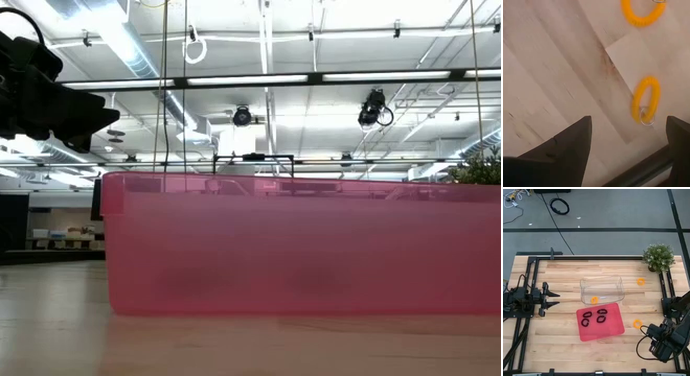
Do you need to move left to be aligned with the orange keychain located at 646,100? Reply YES or NO. -> NO.
what's the forward distance to the orange keychain located at 646,100 from the fingertips along the approach axis
Report lengths in inches. Digits only. -> 5
